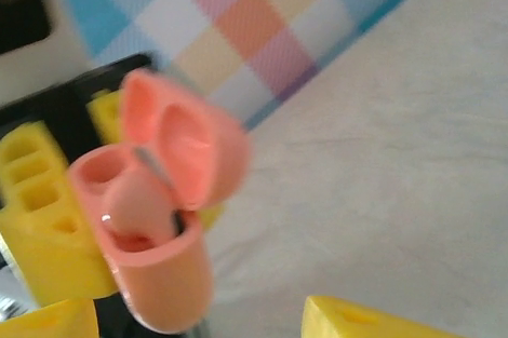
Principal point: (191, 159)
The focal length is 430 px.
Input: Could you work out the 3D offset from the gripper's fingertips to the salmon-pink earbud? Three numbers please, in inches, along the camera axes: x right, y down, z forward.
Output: (-0.5, -1.0, -0.3)
